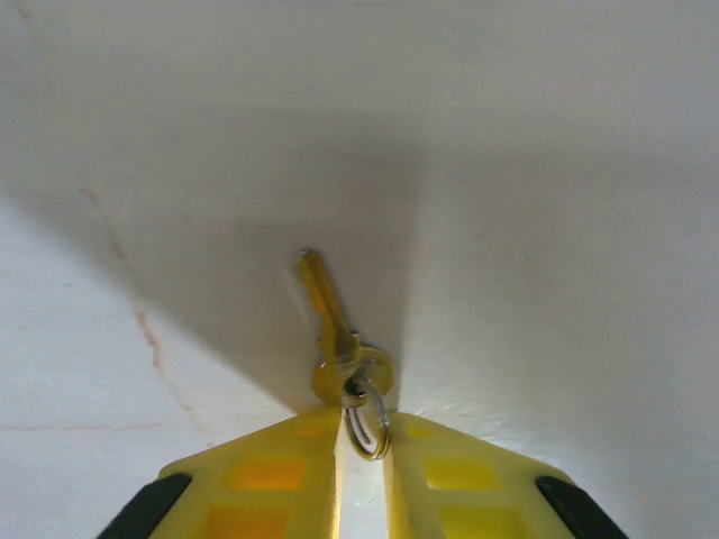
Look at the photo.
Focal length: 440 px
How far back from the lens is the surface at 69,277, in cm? 7.8 cm
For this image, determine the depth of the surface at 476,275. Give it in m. 0.075 m
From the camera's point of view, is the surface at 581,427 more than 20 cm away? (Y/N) N
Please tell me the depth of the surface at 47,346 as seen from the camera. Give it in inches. 3.4 in
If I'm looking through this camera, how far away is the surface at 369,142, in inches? 2.6 in
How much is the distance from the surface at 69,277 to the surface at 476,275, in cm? 7.2 cm
